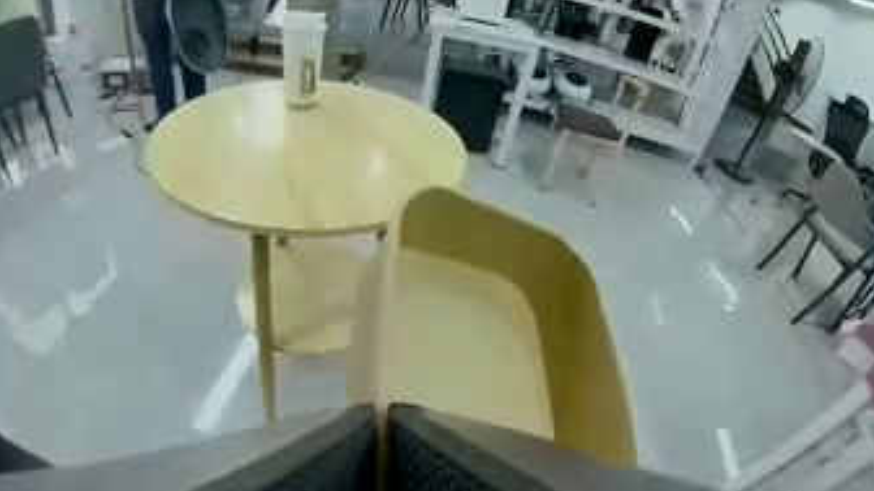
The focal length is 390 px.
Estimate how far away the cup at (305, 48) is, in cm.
78.8
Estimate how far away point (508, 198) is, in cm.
205.3
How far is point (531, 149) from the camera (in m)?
2.60
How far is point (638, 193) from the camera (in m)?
2.31
